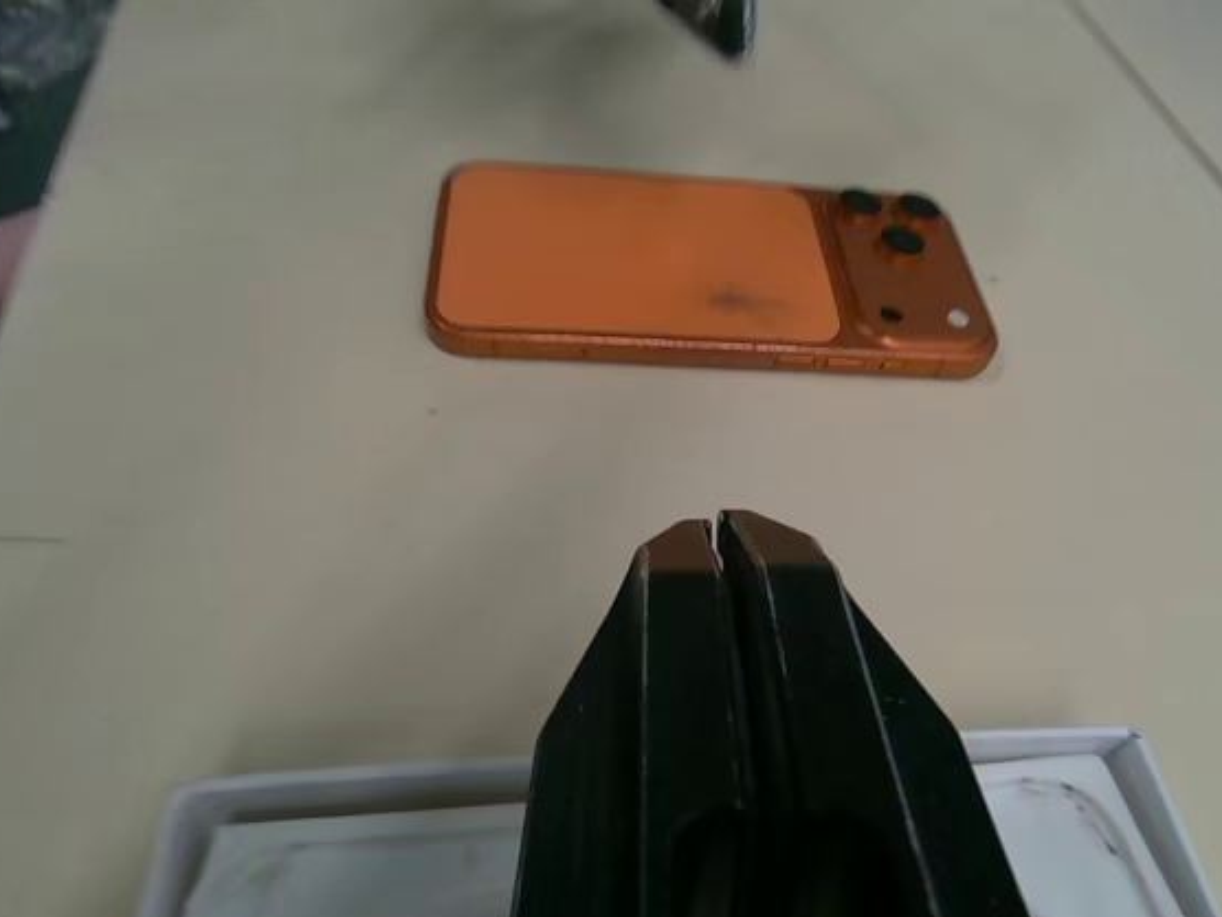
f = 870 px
Input: Would turning the camera right swing it away from or toward the orange phone at (834,284)?
Output: toward
Input: Facing the same way as the lens, would the white box at (1161,834) be off to your left or right?
Output: right
Input: Sorting the image centre and the white box at (1161,834) by x descending, which comes first, the object or the centre?
Output: the object
